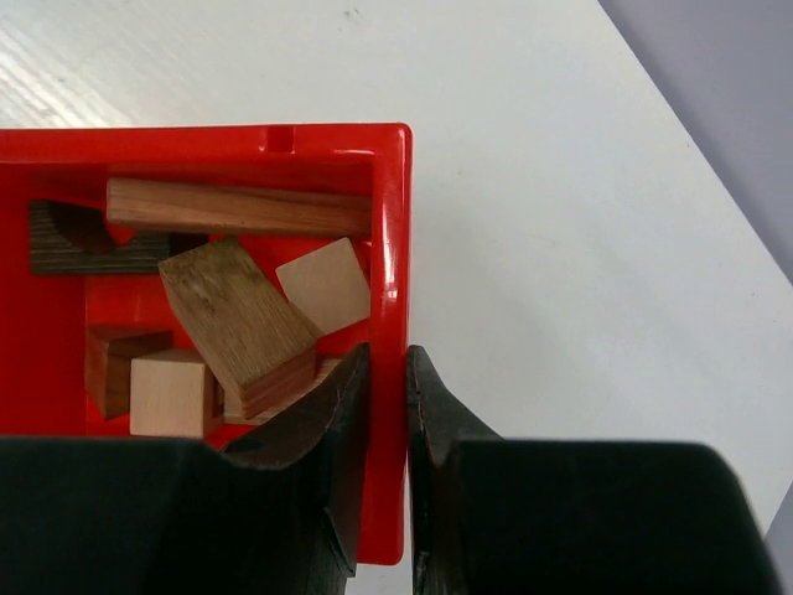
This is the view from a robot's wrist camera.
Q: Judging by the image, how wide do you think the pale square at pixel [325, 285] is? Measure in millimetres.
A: Roughly 31 mm.
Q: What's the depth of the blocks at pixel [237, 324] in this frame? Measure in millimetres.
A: I'd say 183 mm.
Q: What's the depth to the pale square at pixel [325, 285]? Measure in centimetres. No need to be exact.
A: Close to 20 cm.
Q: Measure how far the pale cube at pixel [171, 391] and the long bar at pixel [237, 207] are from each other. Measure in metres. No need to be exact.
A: ~0.08 m
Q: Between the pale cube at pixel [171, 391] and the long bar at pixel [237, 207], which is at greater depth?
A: I'd go with the pale cube.
